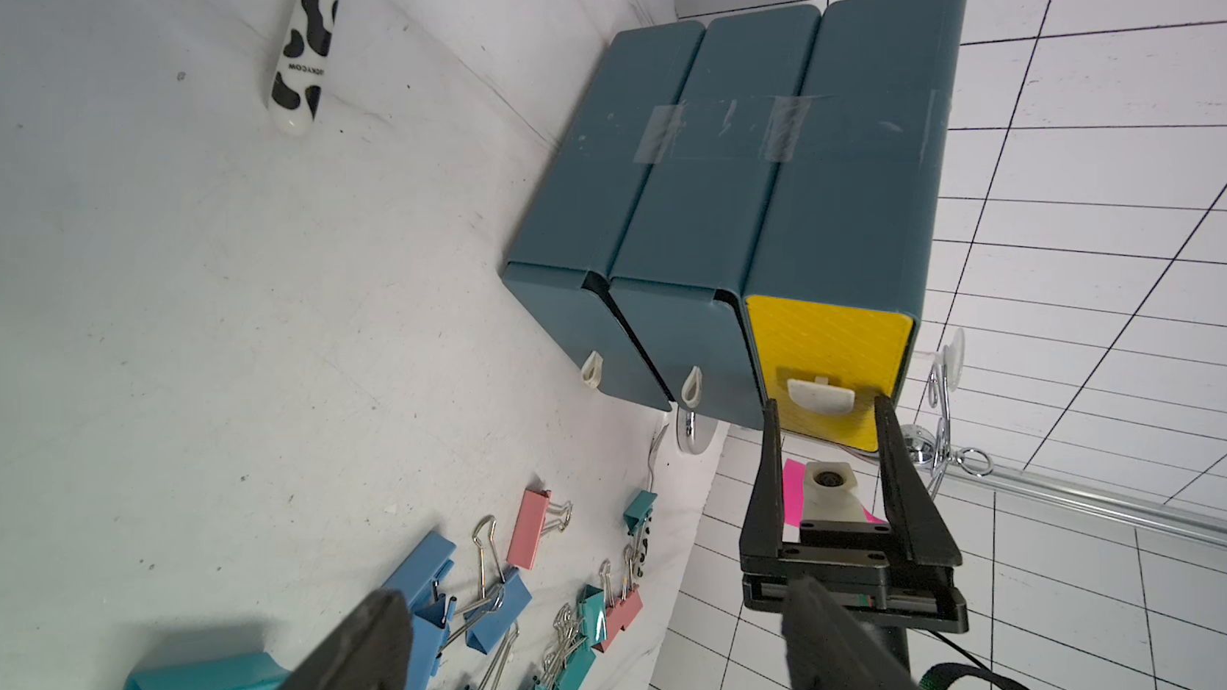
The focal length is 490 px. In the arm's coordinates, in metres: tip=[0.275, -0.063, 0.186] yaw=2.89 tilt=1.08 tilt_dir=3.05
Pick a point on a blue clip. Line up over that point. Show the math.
Blue clip: pixel (491, 627)
Spot straight below the gripper: (156, 402)
Gap right in the picture ~ 0.135 m
Gap up in the picture ~ -0.220 m
Picture right, in the arm's axes = (cos(yaw), sin(yaw)) = (cos(2.89), sin(2.89)) = (-0.969, 0.249)
Picture up, in the arm's axes = (-sin(yaw), cos(yaw)) = (-0.249, -0.969)
Move = gap right * picture right + gap up * picture up = 0.135 * (-0.969, 0.249) + (-0.220) * (-0.249, -0.969) = (-0.076, 0.247) m
New position = tip + move = (0.275, -0.063) + (-0.076, 0.247) = (0.199, 0.184) m
Distance to move = sqrt((-0.076)**2 + 0.247**2) = 0.258 m
Lined up before moving (within 0.02 m)? 0.258 >= 0.02, so no
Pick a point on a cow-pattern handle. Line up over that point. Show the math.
Cow-pattern handle: pixel (315, 8)
Spot straight below the gripper: (156, 402)
Gap right in the picture ~ 0.075 m
Gap up in the picture ~ 0.125 m
Picture right, in the arm's axes = (cos(yaw), sin(yaw)) = (cos(2.89), sin(2.89)) = (-0.969, 0.249)
Picture up, in the arm's axes = (-sin(yaw), cos(yaw)) = (-0.249, -0.969)
Move = gap right * picture right + gap up * picture up = 0.075 * (-0.969, 0.249) + 0.125 * (-0.249, -0.969) = (-0.104, -0.102) m
New position = tip + move = (0.275, -0.063) + (-0.104, -0.102) = (0.171, -0.165) m
Distance to move = sqrt((-0.104)**2 + (-0.102)**2) = 0.146 m
Lined up before moving (within 0.02 m)? 0.146 >= 0.02, so no
